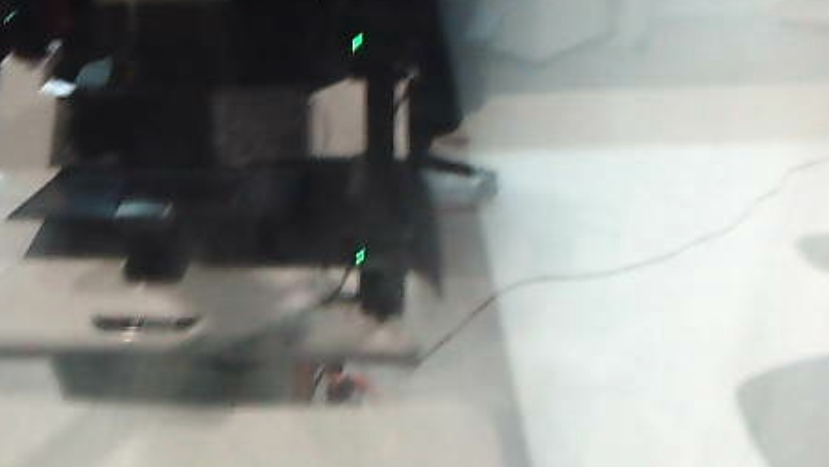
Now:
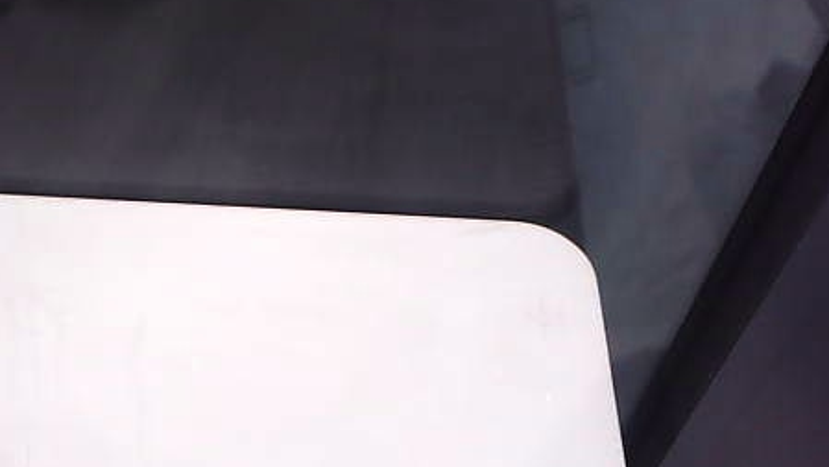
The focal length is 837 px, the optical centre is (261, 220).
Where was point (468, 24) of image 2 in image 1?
out of view
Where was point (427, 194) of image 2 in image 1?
out of view
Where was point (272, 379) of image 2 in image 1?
out of view
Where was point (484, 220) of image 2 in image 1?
out of view
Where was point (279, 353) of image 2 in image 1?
out of view
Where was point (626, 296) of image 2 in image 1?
out of view
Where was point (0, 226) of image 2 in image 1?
out of view
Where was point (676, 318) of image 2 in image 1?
out of view
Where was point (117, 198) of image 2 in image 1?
out of view
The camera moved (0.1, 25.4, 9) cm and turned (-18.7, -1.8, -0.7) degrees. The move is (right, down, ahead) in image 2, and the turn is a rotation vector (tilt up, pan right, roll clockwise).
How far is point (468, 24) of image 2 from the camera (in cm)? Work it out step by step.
In image 1: out of view, so can't triangulate
Depth ≈ 48.7 cm
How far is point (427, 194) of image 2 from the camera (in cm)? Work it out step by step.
In image 1: out of view, so can't triangulate
Depth ≈ 59.5 cm
